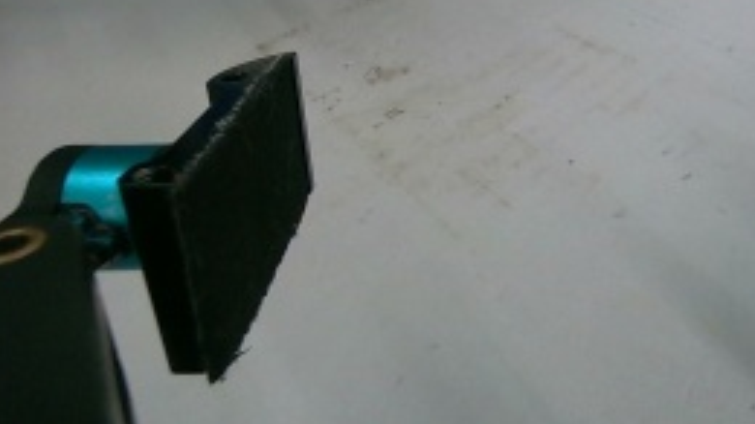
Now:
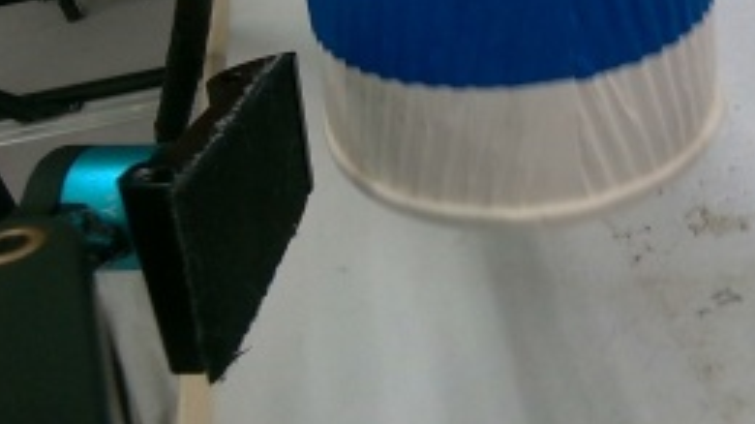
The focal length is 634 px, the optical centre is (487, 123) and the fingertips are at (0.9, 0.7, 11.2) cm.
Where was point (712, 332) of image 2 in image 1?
[385, 134]
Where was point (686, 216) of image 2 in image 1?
[365, 75]
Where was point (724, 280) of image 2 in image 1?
[392, 104]
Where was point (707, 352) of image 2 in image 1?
[380, 146]
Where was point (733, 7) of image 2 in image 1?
out of view
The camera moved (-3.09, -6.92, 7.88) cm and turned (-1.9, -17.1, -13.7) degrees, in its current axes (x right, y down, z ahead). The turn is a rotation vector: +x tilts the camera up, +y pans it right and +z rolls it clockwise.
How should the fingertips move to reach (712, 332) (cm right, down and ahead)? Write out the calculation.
Match in image 1: (385, 134)
Lens distortion: small
Corrected for the turn = (385, 134) rotated by (1.9, 17.1, 13.7) degrees = (577, 111)
Shift in y = 111 - 332 = -221 px
Pixels from centre = 111 - 123 = -12 px
Depth = (focal length * move down - pixels from centre * move ahead) / shift = (634 * (-6.92) - (-12) * 7.88) / (-221) = (-4387.28 - (-94.56)) / (-221) = -4292.72 / (-221) = 19.4 cm
Right of the camera = (x - centre x) * depth / focal length = (712 - 487) * 19.4 / 634 = 6.9 cm
Down from the camera = (y - centre y) * depth / focal length = (332 - 123) * 19.4 / 634 = 6.4 cm
Offset = (right, down, depth) - fingertips = (6.9, 6.4, 19.4) - (0.9, 0.7, 11.2) = (6.0, 5.7, 8.2) cm
Between the fingers? no
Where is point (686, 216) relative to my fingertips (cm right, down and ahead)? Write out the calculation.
Match in image 1: (365, 75)
Lens distortion: small
Corrected for the turn = (365, 75) rotated by (1.9, 17.1, 13.7) degrees = (571, 50)
Shift in y = 50 - 216 = -166 px
Pixels from centre = 50 - 123 = -73 px
Depth = (focal length * move down - pixels from centre * move ahead) / shift = (634 * (-6.92) - (-73) * 7.88) / (-166) = (-4387.28 - (-575.24)) / (-166) = -3812.04 / (-166) = 23.0 cm
Right of the camera = (x - centre x) * depth / focal length = (686 - 487) * 23.0 / 634 = 7.2 cm
Down from the camera = (y - centre y) * depth / focal length = (216 - 123) * 23.0 / 634 = 3.4 cm
Offset = (right, down, depth) - fingertips = (7.2, 3.4, 23.0) - (0.9, 0.7, 11.2) = (6.3, 2.7, 11.8) cm
Between the fingers? no
